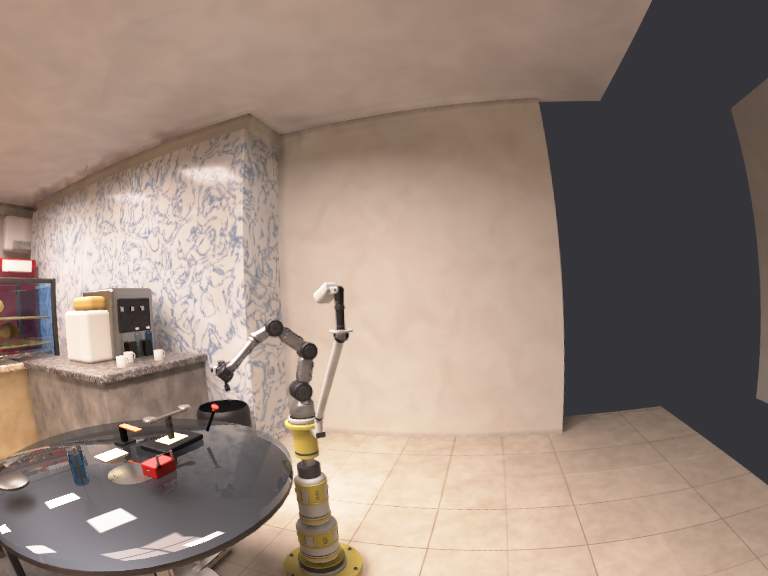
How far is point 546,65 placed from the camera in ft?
8.996

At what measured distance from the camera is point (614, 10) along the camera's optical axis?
6.147 feet

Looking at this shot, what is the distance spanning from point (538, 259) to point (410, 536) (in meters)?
2.565

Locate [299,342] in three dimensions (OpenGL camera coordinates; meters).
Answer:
(-0.370, -0.239, -1.663)

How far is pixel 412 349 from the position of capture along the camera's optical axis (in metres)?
3.677

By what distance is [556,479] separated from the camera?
7.944ft

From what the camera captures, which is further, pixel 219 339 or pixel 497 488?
pixel 219 339

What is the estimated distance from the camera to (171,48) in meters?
2.164

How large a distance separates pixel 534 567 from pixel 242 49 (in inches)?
148.53

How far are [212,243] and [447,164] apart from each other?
2.380m

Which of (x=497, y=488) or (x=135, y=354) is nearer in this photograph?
(x=497, y=488)

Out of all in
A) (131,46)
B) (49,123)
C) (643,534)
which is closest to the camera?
(643,534)

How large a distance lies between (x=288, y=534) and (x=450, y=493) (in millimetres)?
1150

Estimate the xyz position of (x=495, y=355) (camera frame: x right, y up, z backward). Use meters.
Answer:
(1.037, -0.628, -3.475)

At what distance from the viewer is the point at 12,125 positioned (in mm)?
2363

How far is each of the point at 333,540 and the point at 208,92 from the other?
11.465 feet

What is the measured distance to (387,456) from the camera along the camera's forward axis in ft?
10.537

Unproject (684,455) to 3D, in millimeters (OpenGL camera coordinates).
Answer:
(2406, -1341, -2251)

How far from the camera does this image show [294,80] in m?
2.946

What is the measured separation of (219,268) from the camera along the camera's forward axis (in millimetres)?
3414

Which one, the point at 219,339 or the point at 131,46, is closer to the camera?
the point at 131,46

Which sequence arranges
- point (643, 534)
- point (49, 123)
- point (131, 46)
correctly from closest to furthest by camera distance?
point (643, 534), point (131, 46), point (49, 123)

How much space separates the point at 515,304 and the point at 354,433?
2.071 m
